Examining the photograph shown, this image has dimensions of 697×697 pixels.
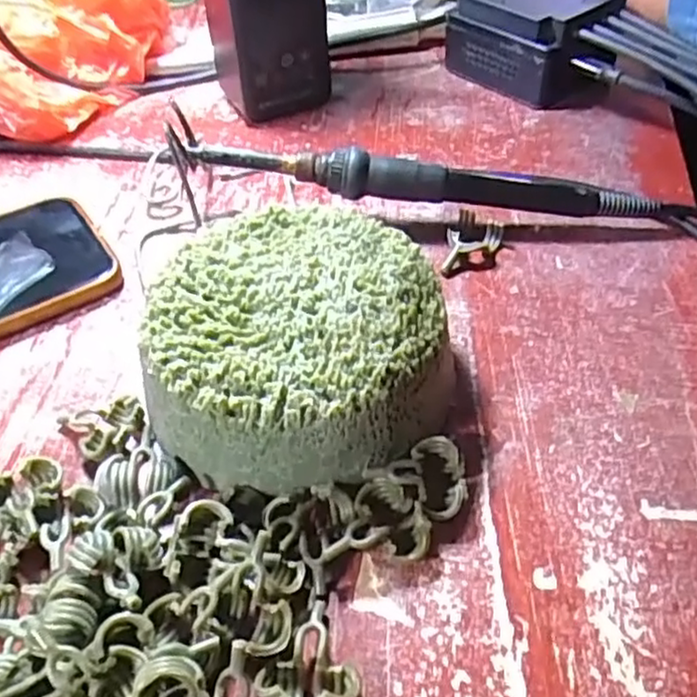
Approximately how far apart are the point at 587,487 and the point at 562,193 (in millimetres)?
140

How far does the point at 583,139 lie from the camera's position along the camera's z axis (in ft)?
1.23

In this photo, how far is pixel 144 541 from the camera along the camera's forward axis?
0.20m

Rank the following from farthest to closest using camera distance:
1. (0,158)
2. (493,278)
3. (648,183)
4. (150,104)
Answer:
1. (150,104)
2. (0,158)
3. (648,183)
4. (493,278)

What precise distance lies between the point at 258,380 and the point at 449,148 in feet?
0.71

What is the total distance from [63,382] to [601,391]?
0.20m

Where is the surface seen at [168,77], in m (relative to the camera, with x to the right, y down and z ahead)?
(-0.113, -0.170, 0.436)

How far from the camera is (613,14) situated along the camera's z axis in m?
0.38

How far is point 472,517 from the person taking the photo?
0.720ft

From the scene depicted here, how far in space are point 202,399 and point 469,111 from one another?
0.882 ft

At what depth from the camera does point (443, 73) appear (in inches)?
16.93

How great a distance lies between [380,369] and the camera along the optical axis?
0.21 meters

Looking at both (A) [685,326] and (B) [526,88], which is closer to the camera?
(A) [685,326]

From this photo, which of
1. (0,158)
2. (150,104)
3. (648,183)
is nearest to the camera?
(648,183)

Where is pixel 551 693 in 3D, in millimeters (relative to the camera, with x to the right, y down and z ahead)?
(53, 91, 182)

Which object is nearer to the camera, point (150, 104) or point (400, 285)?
point (400, 285)

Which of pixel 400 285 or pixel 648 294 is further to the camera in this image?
pixel 648 294

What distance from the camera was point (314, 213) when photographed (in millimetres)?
257

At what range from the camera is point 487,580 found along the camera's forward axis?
0.20 m

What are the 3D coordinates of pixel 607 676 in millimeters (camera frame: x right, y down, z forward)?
(69, 87, 184)

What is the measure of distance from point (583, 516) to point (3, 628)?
17.2 cm

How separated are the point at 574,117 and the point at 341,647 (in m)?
0.32

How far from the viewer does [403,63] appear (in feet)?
1.45
